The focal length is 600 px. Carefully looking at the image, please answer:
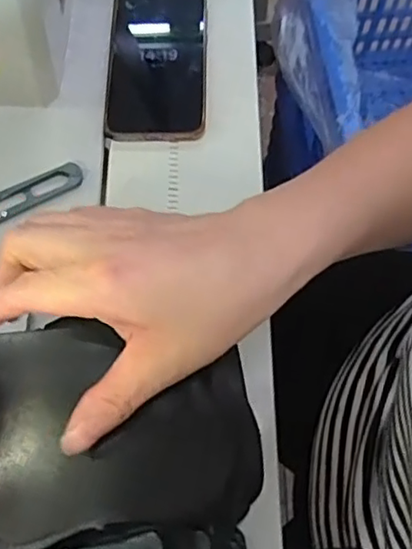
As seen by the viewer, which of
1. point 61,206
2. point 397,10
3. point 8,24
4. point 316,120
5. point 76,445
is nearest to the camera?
point 76,445

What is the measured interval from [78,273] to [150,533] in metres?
0.12

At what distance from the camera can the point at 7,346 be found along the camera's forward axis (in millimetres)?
314

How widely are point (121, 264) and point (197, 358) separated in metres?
0.06

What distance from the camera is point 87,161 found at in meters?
0.43

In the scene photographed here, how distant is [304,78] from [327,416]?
394mm

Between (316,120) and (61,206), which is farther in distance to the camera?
(316,120)

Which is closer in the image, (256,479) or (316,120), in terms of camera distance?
(256,479)

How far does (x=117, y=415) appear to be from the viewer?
275 mm

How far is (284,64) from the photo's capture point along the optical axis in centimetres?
68.1

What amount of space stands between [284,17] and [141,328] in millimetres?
553

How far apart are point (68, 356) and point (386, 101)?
85.1cm

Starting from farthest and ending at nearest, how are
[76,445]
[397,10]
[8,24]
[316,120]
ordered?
[397,10] → [316,120] → [8,24] → [76,445]

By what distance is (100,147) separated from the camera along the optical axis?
436 millimetres

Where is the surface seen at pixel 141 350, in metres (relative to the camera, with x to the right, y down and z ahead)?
(-0.030, 0.033, 0.276)

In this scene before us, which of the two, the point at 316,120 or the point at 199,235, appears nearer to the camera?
the point at 199,235

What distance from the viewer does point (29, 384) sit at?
30.8 centimetres

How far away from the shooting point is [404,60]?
102.1 cm

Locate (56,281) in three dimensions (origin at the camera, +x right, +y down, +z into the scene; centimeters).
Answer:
(-6.8, 0.2, 27.2)

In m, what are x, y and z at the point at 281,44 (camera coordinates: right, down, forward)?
(0.088, -0.268, 0.676)

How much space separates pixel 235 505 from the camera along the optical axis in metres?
0.35

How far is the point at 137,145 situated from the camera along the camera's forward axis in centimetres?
43.8
